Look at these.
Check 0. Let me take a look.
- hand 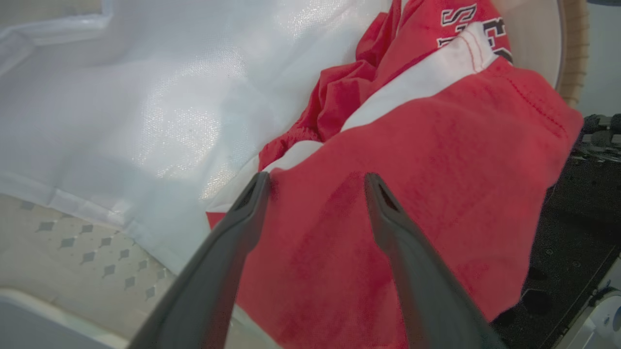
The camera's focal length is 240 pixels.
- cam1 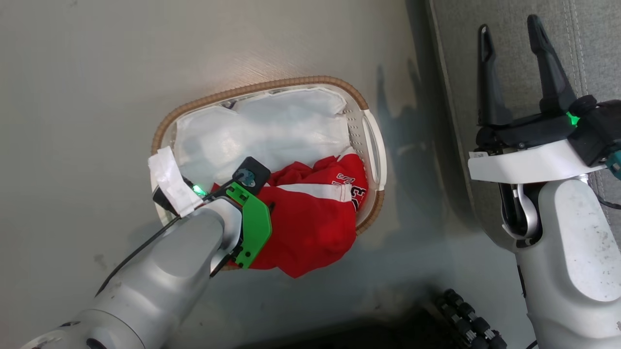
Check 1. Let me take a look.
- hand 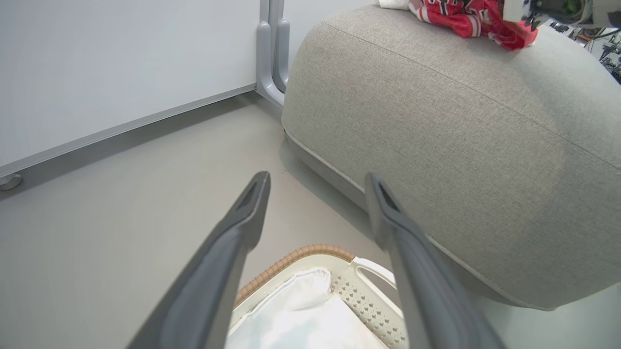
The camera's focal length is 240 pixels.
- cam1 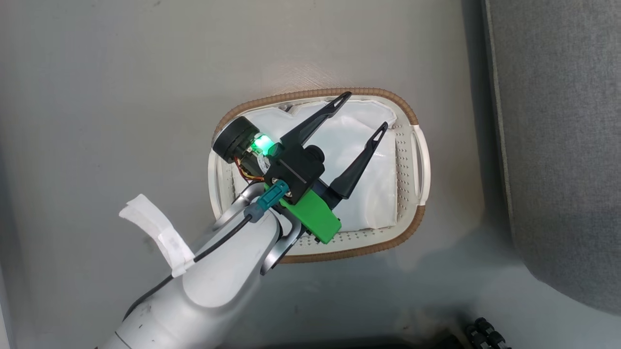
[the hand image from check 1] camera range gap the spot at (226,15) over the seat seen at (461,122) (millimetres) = 230
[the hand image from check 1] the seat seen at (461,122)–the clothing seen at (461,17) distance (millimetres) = 167
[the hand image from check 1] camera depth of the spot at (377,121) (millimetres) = 353
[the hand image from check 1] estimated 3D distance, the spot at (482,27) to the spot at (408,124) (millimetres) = 192
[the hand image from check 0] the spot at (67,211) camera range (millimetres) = 140
